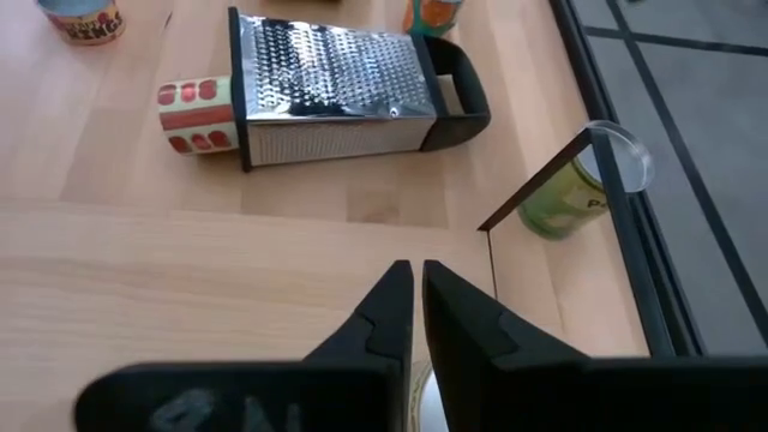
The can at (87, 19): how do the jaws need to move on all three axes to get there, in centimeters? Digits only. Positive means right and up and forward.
-29, +10, +31
